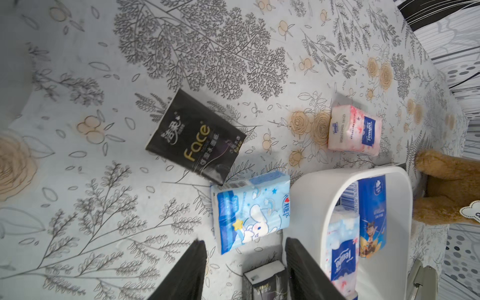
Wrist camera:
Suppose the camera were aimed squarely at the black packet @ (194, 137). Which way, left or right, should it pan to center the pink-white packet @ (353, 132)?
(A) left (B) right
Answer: (B)
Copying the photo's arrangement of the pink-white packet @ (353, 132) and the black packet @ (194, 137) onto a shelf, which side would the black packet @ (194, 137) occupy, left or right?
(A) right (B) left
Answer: (B)
